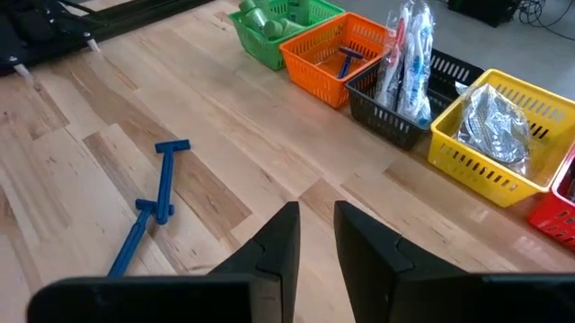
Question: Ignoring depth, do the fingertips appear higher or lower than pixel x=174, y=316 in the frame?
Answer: higher

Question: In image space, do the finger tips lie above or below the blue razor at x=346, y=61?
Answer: below

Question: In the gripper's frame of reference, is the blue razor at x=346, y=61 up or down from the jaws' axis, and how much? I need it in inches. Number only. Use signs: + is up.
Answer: 1.7

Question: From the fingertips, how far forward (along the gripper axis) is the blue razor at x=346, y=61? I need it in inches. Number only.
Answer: 15.1

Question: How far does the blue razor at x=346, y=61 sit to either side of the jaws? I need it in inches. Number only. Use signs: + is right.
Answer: 2.8

